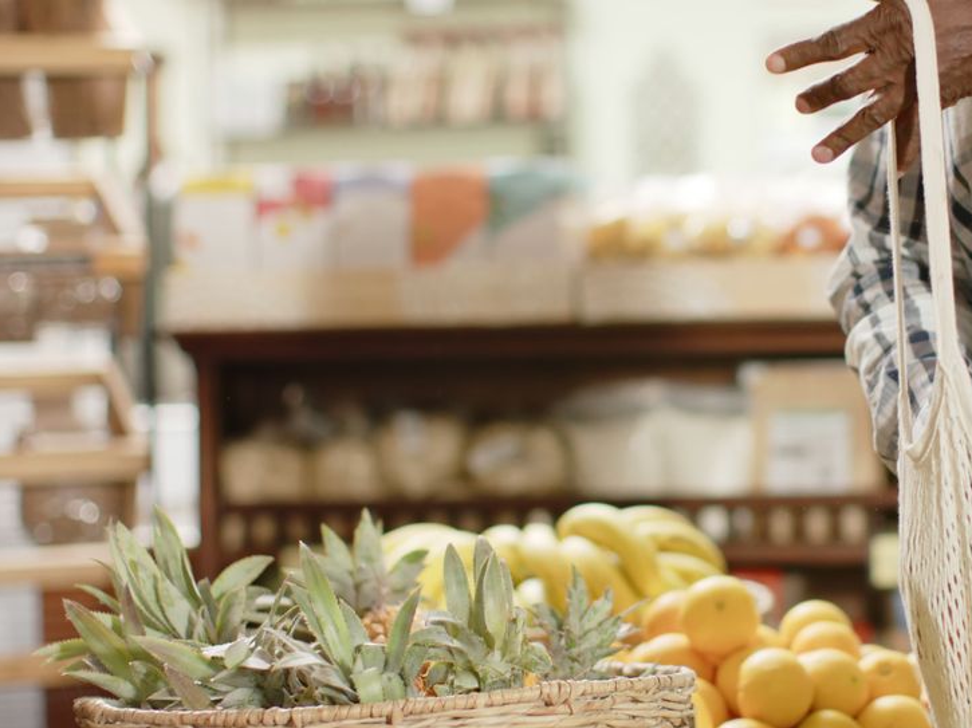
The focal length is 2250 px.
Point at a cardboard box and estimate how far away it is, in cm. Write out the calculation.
Location: (811, 431)
Edge pixels: (766, 364), (854, 492)
Apparent span = √((854 − 766)² + (492 − 364)²) = 155 px
Physical span ≈ 27.3 cm
Depth = focal length × physical span / apparent span = 2250 × 27.3 / 155 = 396.3 cm
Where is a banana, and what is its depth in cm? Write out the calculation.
Location: (618, 543)
Edge pixels: (573, 508), (665, 585)
Apparent span = √((665 − 573)² + (585 − 508)²) = 120 px
Physical span ≈ 13.4 cm
Depth = focal length × physical span / apparent span = 2250 × 13.4 / 120 = 251.2 cm
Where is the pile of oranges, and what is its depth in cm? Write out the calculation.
Location: (780, 672)
Edge pixels: (644, 629), (928, 717)
Apparent span = √((928 − 644)² + (717 − 629)²) = 297 px
Physical span ≈ 28.8 cm
Depth = focal length × physical span / apparent span = 2250 × 28.8 / 297 = 218.2 cm
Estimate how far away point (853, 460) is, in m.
3.923
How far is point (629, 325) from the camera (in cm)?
385.8
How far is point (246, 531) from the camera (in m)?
3.899
